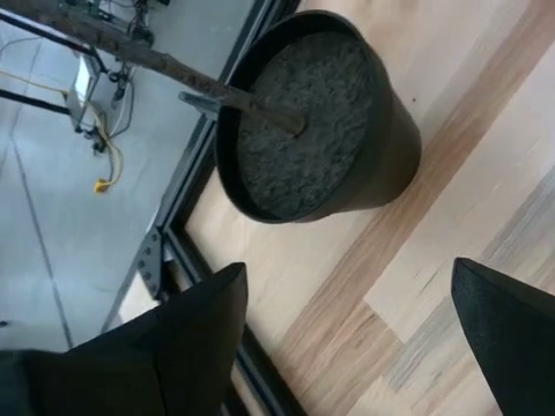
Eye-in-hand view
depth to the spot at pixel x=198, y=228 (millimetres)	431
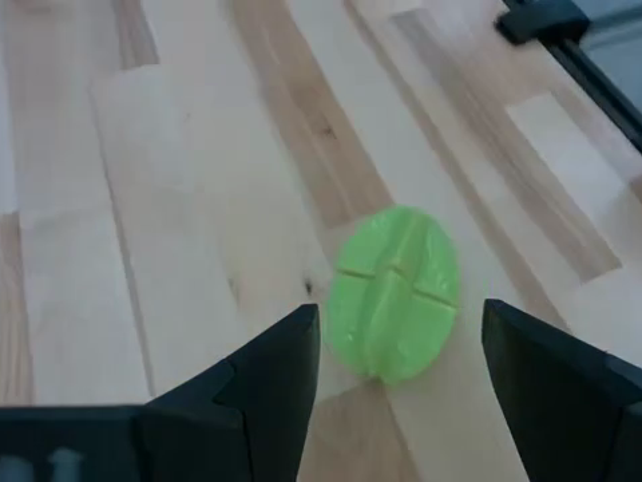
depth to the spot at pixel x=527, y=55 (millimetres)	266
